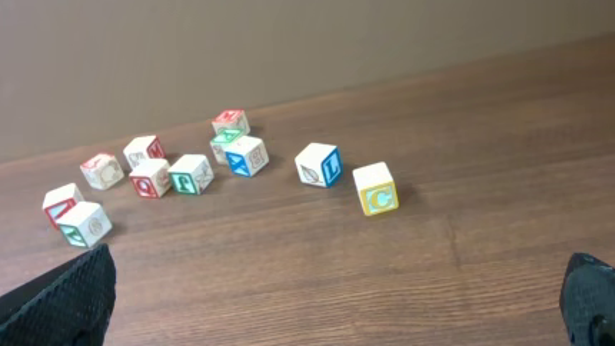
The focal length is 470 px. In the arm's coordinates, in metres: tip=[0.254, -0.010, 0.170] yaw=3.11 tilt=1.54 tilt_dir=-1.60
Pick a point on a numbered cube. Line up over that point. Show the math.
Numbered cube: at (319, 165)
Going straight down, the gripper lands: below the picture
Offset right in the picture ≈ -0.053 m
Offset up in the picture ≈ 0.290 m
Picture right, in the arm's axes = (cos(yaw), sin(yaw)) = (cos(3.11), sin(3.11)) = (-1.000, 0.032)
Picture up, in the arm's axes = (-sin(yaw), cos(yaw)) = (-0.032, -1.000)
Move = offset right × picture right + offset up × picture up = -0.053 × (-1.000, 0.032) + 0.290 × (-0.032, -1.000) = (0.044, -0.292) m
Goal = tip + move = (0.254, -0.010) + (0.044, -0.292) = (0.298, -0.302) m
Distance to move = √(0.044² + (-0.292)²) = 0.295 m
Already lined up (within 0.02 m)? 0.295 ≥ 0.02, so no
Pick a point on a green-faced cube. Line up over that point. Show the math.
Green-faced cube: at (192, 170)
Going straight down, the gripper lands: below the picture
Offset right in the picture ≈ -0.186 m
Offset up in the picture ≈ 0.321 m
Picture right, in the arm's axes = (cos(yaw), sin(yaw)) = (cos(3.11), sin(3.11)) = (-1.000, 0.032)
Picture up, in the arm's axes = (-sin(yaw), cos(yaw)) = (-0.032, -1.000)
Move = offset right × picture right + offset up × picture up = -0.186 × (-1.000, 0.032) + 0.321 × (-0.032, -1.000) = (0.176, -0.327) m
Goal = tip + move = (0.254, -0.010) + (0.176, -0.327) = (0.430, -0.337) m
Distance to move = √(0.176² + (-0.327)²) = 0.371 m
Already lined up (within 0.02 m)? 0.371 ≥ 0.02, so no
